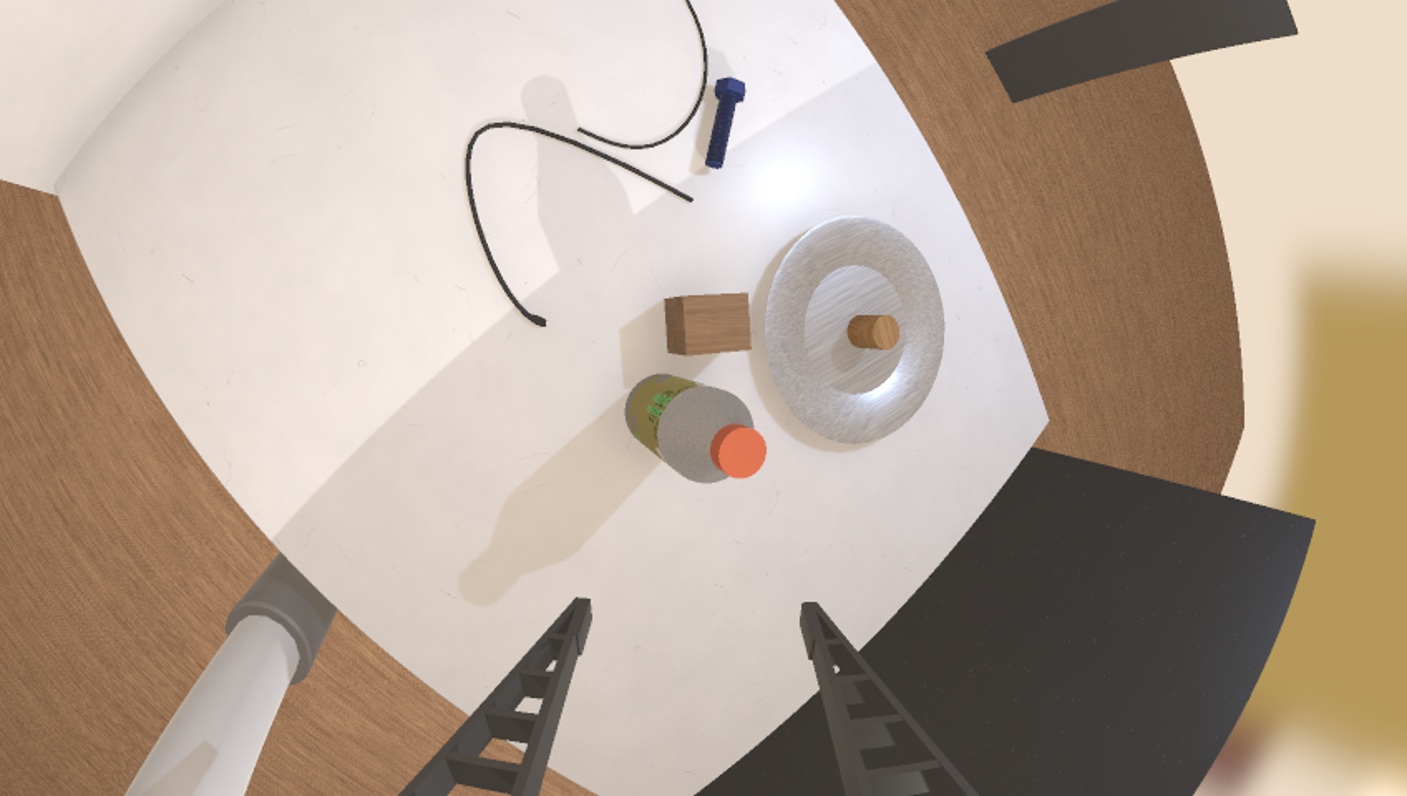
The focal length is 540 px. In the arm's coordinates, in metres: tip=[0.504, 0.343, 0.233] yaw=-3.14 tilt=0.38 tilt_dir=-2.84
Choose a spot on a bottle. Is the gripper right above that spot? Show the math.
Bottle: at (696, 428)
Where the gripper would land: (557, 413)
Offset right in the picture ≈ 0.070 m
Offset up in the picture ≈ 0.009 m (measured in the arm's xy plane; from this camera angle, the point appears below the landing spot)
Picture right, in the arm's axes = (cos(yaw), sin(yaw)) = (cos(-3.14), sin(-3.14)) = (-1.000, -0.002)
Picture up, in the arm's axes = (-sin(yaw), cos(yaw)) = (0.002, -1.000)
Move = offset right × picture right + offset up × picture up = 0.070 × (-1.000, -0.002) + 0.009 × (0.002, -1.000) = (-0.070, -0.009) m
Goal = tip + move = (0.504, 0.343) + (-0.070, -0.009) = (0.434, 0.334) m
Distance to move = √((-0.070)² + (-0.009)²) = 0.071 m
Lined up (within 0.02 m)? 0.071 ≥ 0.02, so no
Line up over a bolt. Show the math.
Bolt: at (724, 118)
Where the gripper would land: (557, 413)
Offset right in the picture ≈ 0.132 m
Offset up in the picture ≈ 0.253 m
Picture right, in the arm's axes = (cos(yaw), sin(yaw)) = (cos(-3.14), sin(-3.14)) = (-1.000, -0.002)
Picture up, in the arm's axes = (-sin(yaw), cos(yaw)) = (0.002, -1.000)
Move = offset right × picture right + offset up × picture up = 0.132 × (-1.000, -0.002) + 0.253 × (0.002, -1.000) = (-0.131, -0.253) m
Goal = tip + move = (0.504, 0.343) + (-0.131, -0.253) = (0.373, 0.090) m
Distance to move = √((-0.131)² + (-0.253)²) = 0.285 m
Lined up already (within 0.02 m)? 0.285 ≥ 0.02, so no
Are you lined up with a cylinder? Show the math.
Cylinder: at (873, 332)
Where the gripper would land: (557, 413)
Offset right in the picture ≈ 0.272 m
Offset up in the picture ≈ 0.071 m
Picture right, in the arm's axes = (cos(yaw), sin(yaw)) = (cos(-3.14), sin(-3.14)) = (-1.000, -0.002)
Picture up, in the arm's axes = (-sin(yaw), cos(yaw)) = (0.002, -1.000)
Move = offset right × picture right + offset up × picture up = 0.272 × (-1.000, -0.002) + 0.071 × (0.002, -1.000) = (-0.272, -0.072) m
Goal = tip + move = (0.504, 0.343) + (-0.272, -0.072) = (0.232, 0.271) m
Distance to move = √((-0.272)² + (-0.072)²) = 0.281 m
Lined up (within 0.02 m)? 0.281 ≥ 0.02, so no
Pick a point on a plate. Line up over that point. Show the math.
Plate: at (822, 312)
Where the gripper would land: (557, 413)
Offset right in the picture ≈ 0.242 m
Offset up in the picture ≈ 0.087 m
Picture right, in the arm's axes = (cos(yaw), sin(yaw)) = (cos(-3.14), sin(-3.14)) = (-1.000, -0.002)
Picture up, in the arm's axes = (-sin(yaw), cos(yaw)) = (0.002, -1.000)
Move = offset right × picture right + offset up × picture up = 0.242 × (-1.000, -0.002) + 0.087 × (0.002, -1.000) = (-0.242, -0.087) m
Goal = tip + move = (0.504, 0.343) + (-0.242, -0.087) = (0.262, 0.256) m
Distance to move = √((-0.242)² + (-0.087)²) = 0.257 m
Lined up already (within 0.02 m)? 0.257 ≥ 0.02, so no
